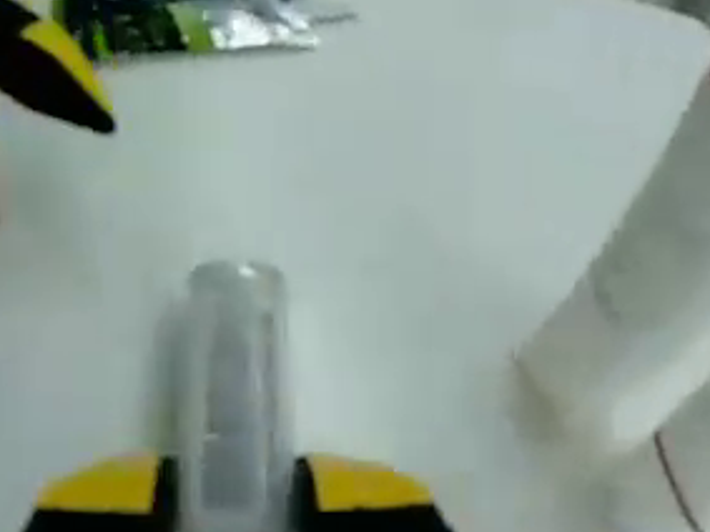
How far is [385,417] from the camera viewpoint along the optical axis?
0.162 m

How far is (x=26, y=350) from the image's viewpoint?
0.143 meters

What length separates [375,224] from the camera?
0.216m

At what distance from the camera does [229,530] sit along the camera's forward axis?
0.102 m

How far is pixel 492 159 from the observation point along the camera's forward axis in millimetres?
267

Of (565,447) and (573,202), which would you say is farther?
(573,202)

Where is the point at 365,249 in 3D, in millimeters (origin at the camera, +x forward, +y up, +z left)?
(205, 6, -4)

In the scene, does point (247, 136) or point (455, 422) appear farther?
point (247, 136)

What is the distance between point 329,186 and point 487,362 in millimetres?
99

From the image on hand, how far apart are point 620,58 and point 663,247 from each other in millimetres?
420

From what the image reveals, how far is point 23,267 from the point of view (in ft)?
0.531

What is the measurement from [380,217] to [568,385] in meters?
0.103

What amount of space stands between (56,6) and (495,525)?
1.260ft

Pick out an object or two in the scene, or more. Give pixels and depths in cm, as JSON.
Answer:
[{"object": "bottle", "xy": [234, 382], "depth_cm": 12.4}]

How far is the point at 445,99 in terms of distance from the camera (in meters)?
0.296

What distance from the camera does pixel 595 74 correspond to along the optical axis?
0.391 metres

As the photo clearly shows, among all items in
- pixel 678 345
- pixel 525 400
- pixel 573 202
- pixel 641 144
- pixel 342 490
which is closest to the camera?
pixel 342 490

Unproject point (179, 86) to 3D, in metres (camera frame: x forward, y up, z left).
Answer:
(0.251, 0.094, 0.089)
